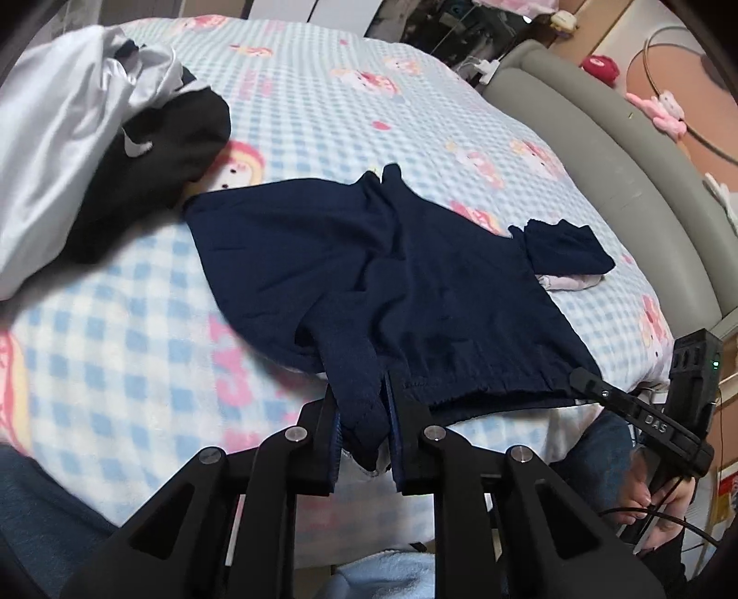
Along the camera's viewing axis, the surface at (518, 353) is 23 cm out.
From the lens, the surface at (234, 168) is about 25 cm away.
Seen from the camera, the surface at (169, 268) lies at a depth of 17 cm.
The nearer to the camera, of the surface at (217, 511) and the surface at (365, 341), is the surface at (217, 511).
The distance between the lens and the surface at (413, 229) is 27 cm.
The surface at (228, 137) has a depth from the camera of 24 cm.
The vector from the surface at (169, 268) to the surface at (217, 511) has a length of 18 cm.
